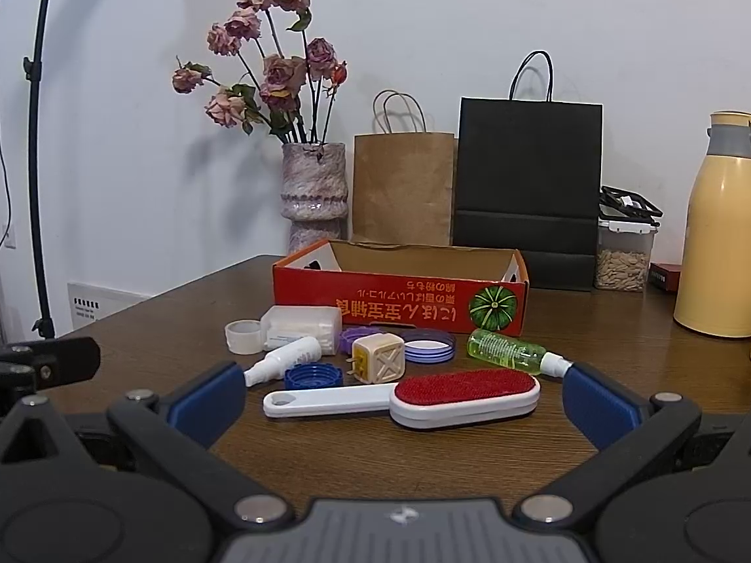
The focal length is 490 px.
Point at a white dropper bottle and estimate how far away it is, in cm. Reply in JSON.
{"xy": [291, 358], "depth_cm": 45.5}
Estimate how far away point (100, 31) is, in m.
1.08
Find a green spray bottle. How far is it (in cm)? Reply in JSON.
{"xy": [513, 351], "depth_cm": 47.9}
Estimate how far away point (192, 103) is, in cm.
105.3
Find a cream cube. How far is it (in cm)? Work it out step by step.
Pixel: (379, 358)
Edges: (351, 360), (404, 356)
Size in pixels = √((404 - 351)² + (360 - 356)²) = 53 px
Actual size ≈ 5.1 cm
Distance from the camera = focal length × actual size / size in pixels = 490 × 5.1 / 53 = 47.2 cm
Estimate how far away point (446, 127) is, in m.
0.93
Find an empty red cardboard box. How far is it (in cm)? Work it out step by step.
Pixel: (399, 299)
Edges: (272, 279), (527, 294)
Size in pixels = √((527 - 272)² + (294 - 279)²) = 255 px
Actual size ≈ 32.4 cm
Distance from the camera = focal length × actual size / size in pixels = 490 × 32.4 / 255 = 62.3 cm
